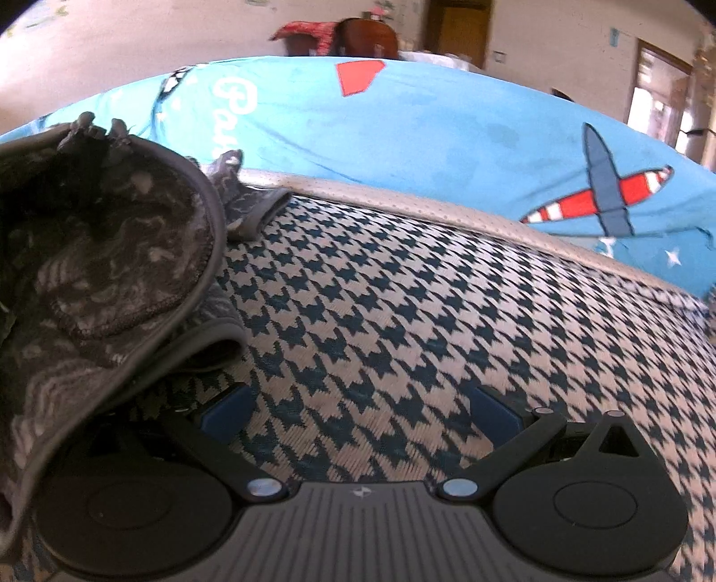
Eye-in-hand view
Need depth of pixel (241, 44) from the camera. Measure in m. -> 1.274 m
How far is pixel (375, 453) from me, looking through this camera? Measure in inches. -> 5.0 in
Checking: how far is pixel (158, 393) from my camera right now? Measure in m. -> 0.128 m
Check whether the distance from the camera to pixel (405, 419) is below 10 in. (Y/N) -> Y
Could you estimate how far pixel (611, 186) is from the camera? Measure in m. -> 0.193 m
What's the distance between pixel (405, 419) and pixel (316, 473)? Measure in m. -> 0.046 m
